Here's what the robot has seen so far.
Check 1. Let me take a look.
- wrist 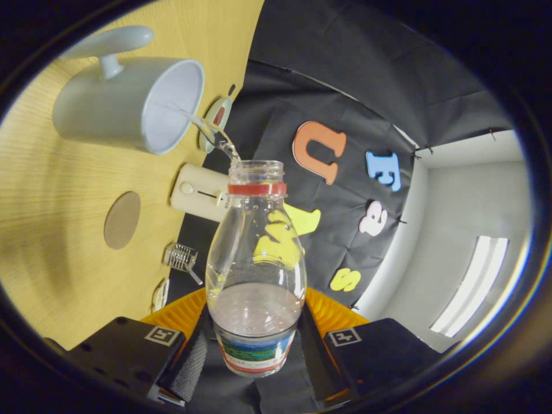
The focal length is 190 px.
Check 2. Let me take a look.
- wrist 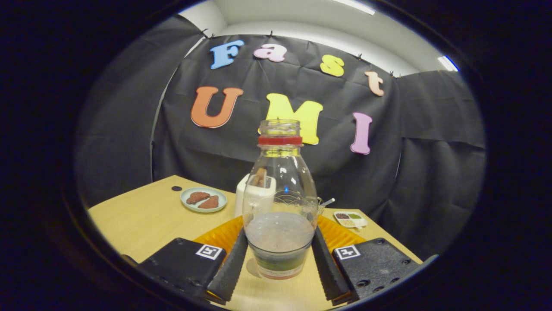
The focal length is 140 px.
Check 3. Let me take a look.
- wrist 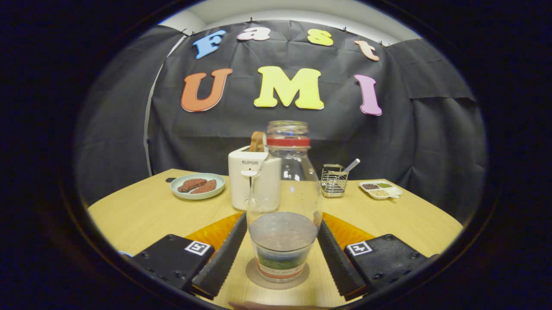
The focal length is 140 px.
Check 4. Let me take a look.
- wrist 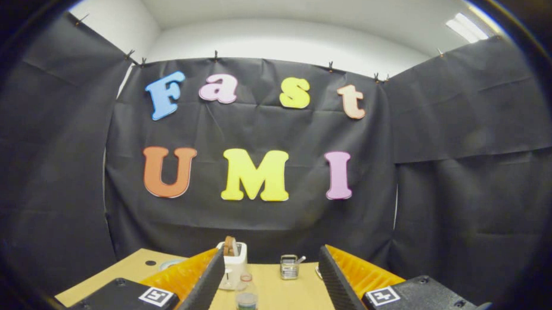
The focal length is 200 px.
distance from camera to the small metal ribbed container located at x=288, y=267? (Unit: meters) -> 0.640
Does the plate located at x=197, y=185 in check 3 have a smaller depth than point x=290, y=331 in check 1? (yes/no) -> No.
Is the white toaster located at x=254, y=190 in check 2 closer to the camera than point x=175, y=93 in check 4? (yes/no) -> Yes.
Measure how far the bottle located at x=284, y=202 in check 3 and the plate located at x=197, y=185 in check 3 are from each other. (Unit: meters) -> 0.429
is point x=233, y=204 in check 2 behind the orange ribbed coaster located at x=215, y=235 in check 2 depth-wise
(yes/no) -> Yes.
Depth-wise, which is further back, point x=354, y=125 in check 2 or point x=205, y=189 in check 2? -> point x=354, y=125 in check 2
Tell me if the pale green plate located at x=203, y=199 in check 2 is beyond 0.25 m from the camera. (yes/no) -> Yes.
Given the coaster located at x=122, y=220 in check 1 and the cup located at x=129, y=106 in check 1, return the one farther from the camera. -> coaster
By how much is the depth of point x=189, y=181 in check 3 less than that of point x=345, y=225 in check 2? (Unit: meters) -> 0.072
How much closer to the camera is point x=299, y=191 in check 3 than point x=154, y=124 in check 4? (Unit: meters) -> 0.931
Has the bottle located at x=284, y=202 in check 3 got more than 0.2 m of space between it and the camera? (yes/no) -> No.
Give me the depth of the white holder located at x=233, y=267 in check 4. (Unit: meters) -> 0.521
